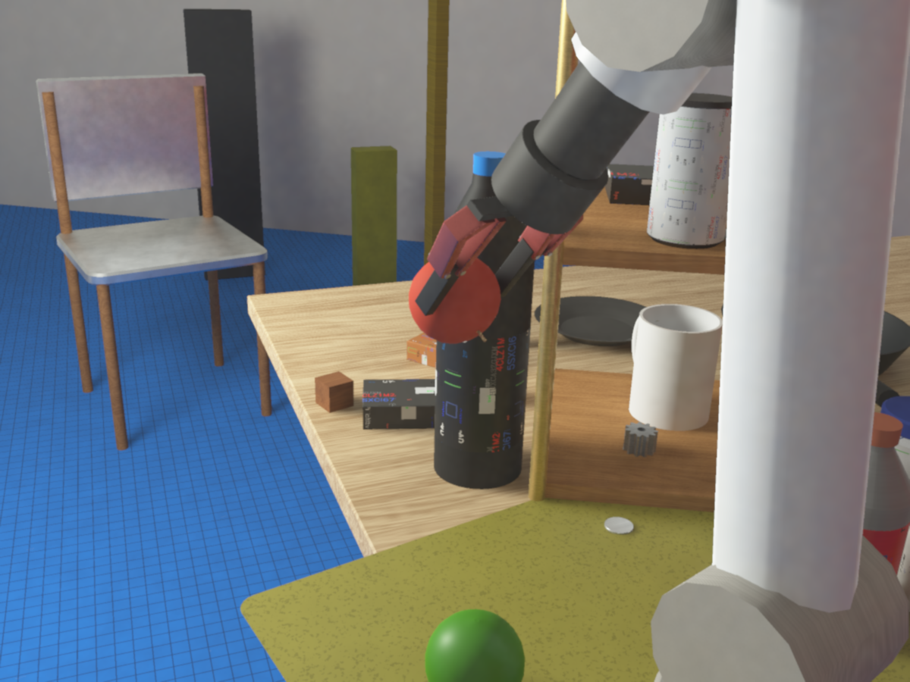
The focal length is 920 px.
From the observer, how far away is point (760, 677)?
49.9cm

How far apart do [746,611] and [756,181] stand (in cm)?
22.9

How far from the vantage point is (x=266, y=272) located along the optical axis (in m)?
3.618

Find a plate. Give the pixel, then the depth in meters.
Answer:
[597, 320], 1.300 meters

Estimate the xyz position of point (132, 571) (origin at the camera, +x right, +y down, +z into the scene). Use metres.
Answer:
(-0.643, 0.460, 1.830)

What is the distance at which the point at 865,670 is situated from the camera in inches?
20.36

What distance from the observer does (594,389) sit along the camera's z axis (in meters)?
1.057

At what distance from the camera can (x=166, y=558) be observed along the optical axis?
1.875 m

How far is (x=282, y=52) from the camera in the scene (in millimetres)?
3908

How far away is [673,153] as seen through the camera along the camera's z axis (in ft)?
2.478

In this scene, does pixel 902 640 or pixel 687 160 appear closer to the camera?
pixel 902 640

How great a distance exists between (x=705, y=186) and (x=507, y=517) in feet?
1.107

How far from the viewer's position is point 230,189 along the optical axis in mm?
3407

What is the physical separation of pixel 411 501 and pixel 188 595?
1.082 metres

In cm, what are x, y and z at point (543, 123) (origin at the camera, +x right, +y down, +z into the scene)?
(5.7, -14.2, 59.7)

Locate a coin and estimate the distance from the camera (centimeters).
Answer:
[619, 526], 82.1 centimeters

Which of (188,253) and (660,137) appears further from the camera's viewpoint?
(188,253)

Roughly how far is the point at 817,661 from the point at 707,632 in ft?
0.197

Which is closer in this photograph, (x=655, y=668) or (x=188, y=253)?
(x=655, y=668)
